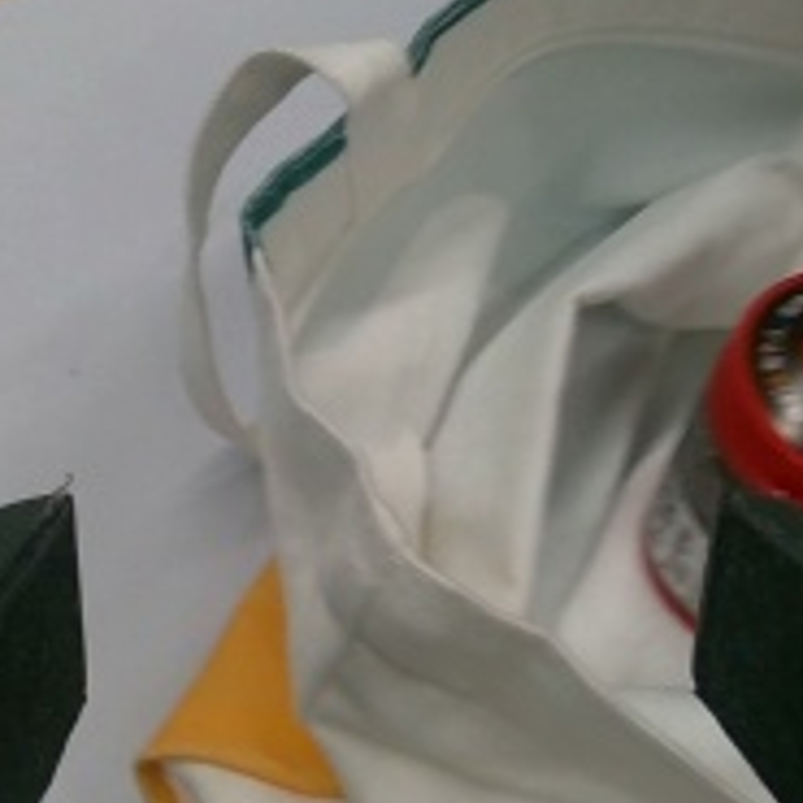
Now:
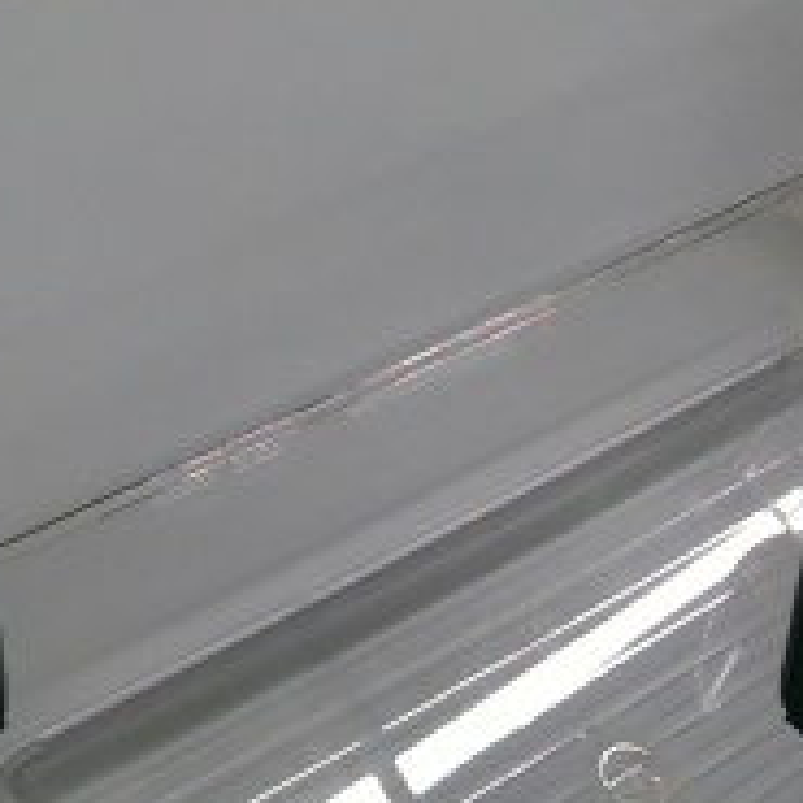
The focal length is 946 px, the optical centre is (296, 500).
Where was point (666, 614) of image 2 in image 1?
out of view
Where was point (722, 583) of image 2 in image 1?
out of view
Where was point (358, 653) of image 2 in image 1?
out of view
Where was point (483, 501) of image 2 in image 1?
out of view
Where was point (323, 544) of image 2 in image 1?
out of view
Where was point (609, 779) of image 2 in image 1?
out of view
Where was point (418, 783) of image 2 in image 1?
out of view
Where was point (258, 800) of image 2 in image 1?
out of view
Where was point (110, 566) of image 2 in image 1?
out of view
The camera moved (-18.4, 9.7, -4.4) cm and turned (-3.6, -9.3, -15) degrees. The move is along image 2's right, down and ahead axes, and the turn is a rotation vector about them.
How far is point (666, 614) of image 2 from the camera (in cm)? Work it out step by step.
In image 1: out of view, so can't triangulate
Depth by eye ≈ 22.9 cm
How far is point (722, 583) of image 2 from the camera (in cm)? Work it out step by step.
In image 1: out of view, so can't triangulate
Depth by eye ≈ 23.2 cm
